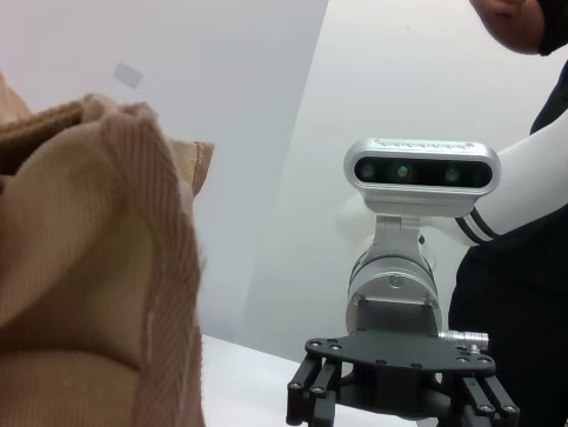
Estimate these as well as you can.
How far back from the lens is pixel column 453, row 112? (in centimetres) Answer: About 195 cm.
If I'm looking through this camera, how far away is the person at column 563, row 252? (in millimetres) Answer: Somewhere near 919 mm.
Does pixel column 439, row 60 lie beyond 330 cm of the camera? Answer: no
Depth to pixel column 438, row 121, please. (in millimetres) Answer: Approximately 1954 mm.
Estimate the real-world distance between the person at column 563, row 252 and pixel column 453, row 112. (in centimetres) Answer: Estimated: 109 cm.
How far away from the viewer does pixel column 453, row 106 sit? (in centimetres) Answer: Pixel column 453, row 106 sits about 195 cm away.
